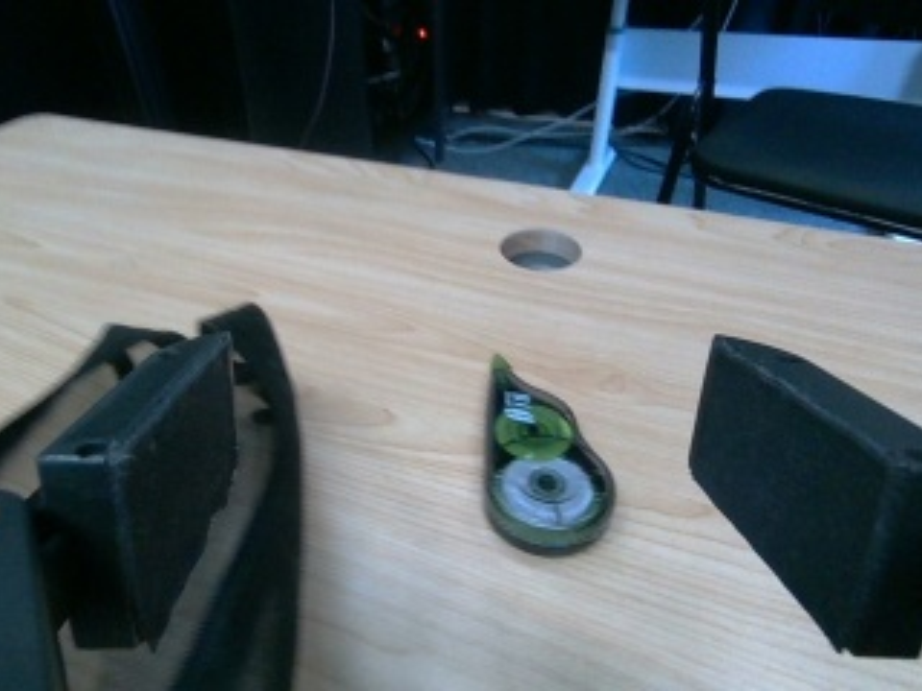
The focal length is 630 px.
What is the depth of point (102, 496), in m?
0.064
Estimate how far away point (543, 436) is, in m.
0.252
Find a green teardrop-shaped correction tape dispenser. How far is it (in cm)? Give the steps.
Pixel: (548, 482)
Edge pixels: (488, 454), (597, 454)
Size in the image = 597 - 488 = 109 px
Actual size ≈ 4.2 cm
Depth = focal length * actual size / size in the image = 630 * 4.2 / 109 = 24.3 cm
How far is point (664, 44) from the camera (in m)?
1.658
